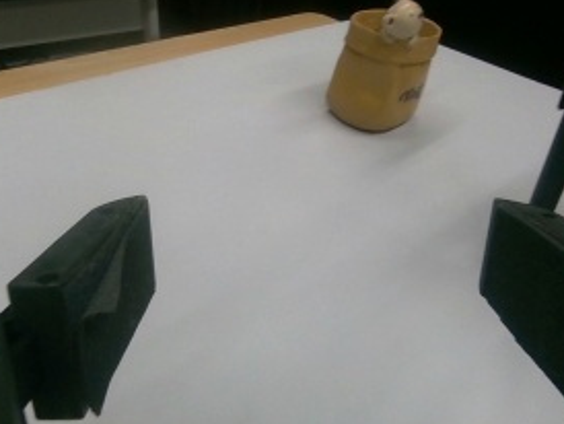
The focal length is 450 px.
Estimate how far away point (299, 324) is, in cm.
21.7
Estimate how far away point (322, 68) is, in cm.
46.8
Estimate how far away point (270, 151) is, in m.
0.334
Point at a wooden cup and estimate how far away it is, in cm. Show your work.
Location: (379, 68)
Endpoints: (340, 56), (424, 84)
Size in pixels = sqrt((424 - 340)^2 + (84 - 56)^2) = 89 px
Physical size ≈ 7.1 cm
Distance from the camera = focal length * physical size / size in pixels = 450 * 7.1 / 89 = 35.9 cm
